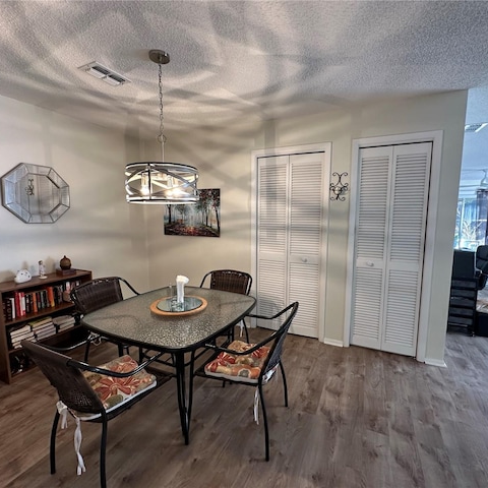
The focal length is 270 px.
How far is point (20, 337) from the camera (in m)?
2.41
